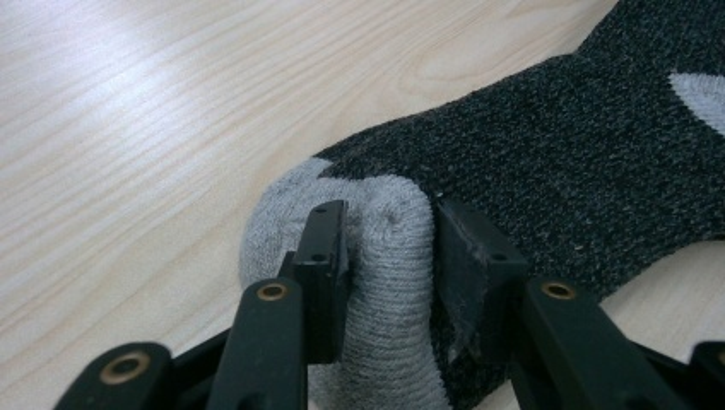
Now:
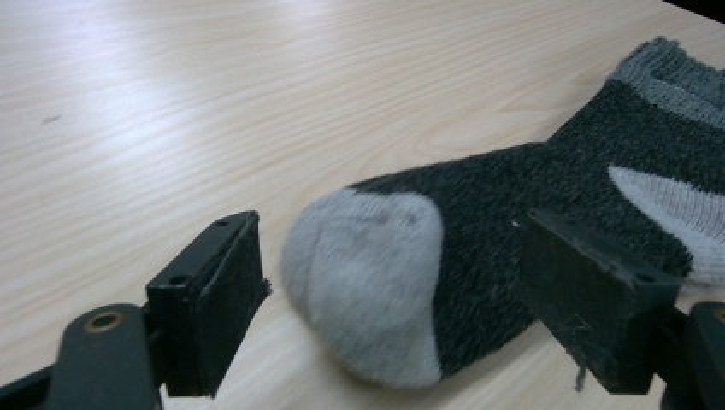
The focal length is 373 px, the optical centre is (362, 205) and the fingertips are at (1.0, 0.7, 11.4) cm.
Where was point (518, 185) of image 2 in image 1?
[542, 124]
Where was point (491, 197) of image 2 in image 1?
[504, 149]
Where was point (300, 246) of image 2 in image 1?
[258, 253]
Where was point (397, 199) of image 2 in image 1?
[372, 186]
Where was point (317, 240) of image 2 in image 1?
[279, 246]
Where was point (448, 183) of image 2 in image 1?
[442, 143]
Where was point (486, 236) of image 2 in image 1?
[500, 208]
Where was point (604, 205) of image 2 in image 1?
[667, 135]
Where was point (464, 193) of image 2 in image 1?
[464, 155]
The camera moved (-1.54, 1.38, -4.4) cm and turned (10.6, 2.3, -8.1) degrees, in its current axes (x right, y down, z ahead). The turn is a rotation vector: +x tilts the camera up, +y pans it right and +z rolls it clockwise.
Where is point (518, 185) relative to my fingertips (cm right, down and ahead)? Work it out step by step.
In image 1: (542, 124)
Lens distortion: small
Without the rotation = (542, 124) rotated by (-10.6, -2.3, 8.1) degrees = (526, 219)
Shift in y = 219 - 185 = 34 px
Pixels from centre = 219 - 205 = 14 px
Depth = (focal length * move down - pixels from centre * move ahead) / shift = (373 * 1.38 - 14 * (-4.4)) / 34 = (514.74 - (-61.6)) / 34 = 576.34 / 34 = 17.0 cm
Right of the camera = (x - centre x) * depth / focal length = (518 - 362) * 17.0 / 373 = 7.1 cm
Down from the camera = (y - centre y) * depth / focal length = (185 - 205) * 17.0 / 373 = -0.9 cm
From the fingertips = (right, down, depth) - fingertips = (7.1, -0.9, 17.0) - (1.0, 0.7, 11.4) = (6.1, -1.6, 5.6) cm
Between the fingers? no
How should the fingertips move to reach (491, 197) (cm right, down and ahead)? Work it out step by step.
In image 1: (504, 149)
Lens distortion: small
Without the rotation = (504, 149) rotated by (-10.6, -2.3, 8.1) degrees = (488, 238)
Shift in y = 238 - 197 = 41 px
Pixels from centre = 238 - 205 = 33 px
Depth = (focal length * move down - pixels from centre * move ahead) / shift = (373 * 1.38 - 33 * (-4.4)) / 41 = (514.74 - (-145.2)) / 41 = 659.94 / 41 = 16.1 cm
Right of the camera = (x - centre x) * depth / focal length = (491 - 362) * 16.1 / 373 = 5.6 cm
Down from the camera = (y - centre y) * depth / focal length = (197 - 205) * 16.1 / 373 = -0.3 cm
From the fingertips = (right, down, depth) - fingertips = (5.6, -0.3, 16.1) - (1.0, 0.7, 11.4) = (4.6, -1.0, 4.7) cm
Between the fingers? no
